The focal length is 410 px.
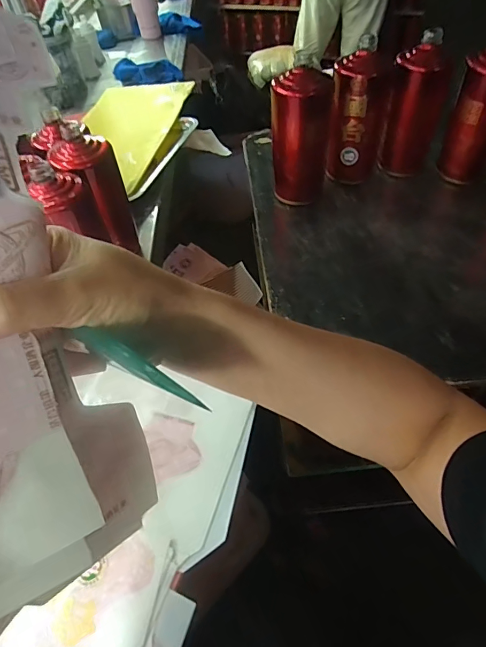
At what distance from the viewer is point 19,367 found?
196 mm

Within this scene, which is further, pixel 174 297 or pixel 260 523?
pixel 260 523

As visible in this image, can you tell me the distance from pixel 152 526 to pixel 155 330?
0.246m

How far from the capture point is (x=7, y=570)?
183mm

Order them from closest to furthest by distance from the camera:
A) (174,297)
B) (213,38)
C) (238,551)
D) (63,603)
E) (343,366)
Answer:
(174,297) → (343,366) → (63,603) → (238,551) → (213,38)

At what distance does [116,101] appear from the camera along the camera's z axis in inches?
38.65

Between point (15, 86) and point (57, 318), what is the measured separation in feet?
0.381

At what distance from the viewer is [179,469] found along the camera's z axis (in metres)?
0.423

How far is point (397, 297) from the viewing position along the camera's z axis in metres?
0.496

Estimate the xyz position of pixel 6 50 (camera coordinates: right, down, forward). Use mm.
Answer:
(-114, -133, 205)

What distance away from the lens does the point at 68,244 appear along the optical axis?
218mm

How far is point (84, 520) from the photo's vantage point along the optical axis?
0.655ft

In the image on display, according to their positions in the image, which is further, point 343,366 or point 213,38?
point 213,38

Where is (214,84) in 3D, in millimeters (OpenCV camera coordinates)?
(-93, -797, 1380)

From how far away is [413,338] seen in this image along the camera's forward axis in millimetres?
465

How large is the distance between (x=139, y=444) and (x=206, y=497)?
17.9 cm

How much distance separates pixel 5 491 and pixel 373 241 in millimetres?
527

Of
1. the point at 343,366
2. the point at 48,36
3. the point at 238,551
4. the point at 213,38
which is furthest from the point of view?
the point at 213,38

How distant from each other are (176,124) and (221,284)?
0.358m

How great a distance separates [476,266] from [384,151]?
0.839ft

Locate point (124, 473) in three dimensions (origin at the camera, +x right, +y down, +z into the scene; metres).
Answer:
(-0.070, 0.090, 0.248)

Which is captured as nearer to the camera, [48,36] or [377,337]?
[377,337]

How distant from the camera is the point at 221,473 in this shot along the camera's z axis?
0.417 metres
